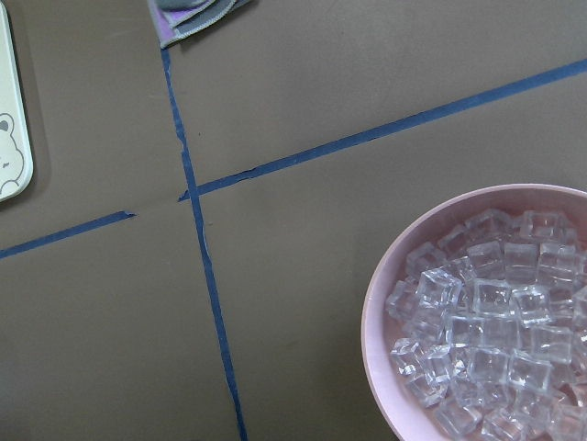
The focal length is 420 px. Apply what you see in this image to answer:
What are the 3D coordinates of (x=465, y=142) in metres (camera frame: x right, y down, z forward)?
(0.149, -0.066, 0.370)

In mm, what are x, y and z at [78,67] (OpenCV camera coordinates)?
(-256, -179, 501)

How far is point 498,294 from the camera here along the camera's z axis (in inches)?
11.99

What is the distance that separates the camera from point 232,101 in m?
0.438

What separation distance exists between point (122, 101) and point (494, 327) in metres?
0.434

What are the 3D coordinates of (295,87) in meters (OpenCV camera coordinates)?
(0.001, -0.130, 0.419)

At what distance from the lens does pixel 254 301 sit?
41.8cm

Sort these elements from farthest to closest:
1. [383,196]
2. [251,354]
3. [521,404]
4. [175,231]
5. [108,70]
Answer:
1. [108,70]
2. [175,231]
3. [251,354]
4. [383,196]
5. [521,404]

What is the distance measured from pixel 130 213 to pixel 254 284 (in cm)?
16.4

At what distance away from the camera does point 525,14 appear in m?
0.363

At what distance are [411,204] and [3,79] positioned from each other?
1.710 ft

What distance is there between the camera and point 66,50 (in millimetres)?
508

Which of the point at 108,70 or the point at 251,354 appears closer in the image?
the point at 251,354

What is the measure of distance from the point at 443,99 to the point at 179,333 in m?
0.343

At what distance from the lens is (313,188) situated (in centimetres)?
40.7

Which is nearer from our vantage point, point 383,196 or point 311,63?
point 383,196

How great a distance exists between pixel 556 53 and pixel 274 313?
1.102 ft

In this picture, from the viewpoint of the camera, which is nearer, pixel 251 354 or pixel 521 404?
pixel 521 404

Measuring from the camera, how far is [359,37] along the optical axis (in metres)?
0.404

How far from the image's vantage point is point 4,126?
52.5 centimetres

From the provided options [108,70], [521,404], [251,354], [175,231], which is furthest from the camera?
[108,70]

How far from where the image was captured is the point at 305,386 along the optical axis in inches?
15.65

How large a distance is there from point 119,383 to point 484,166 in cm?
42.6
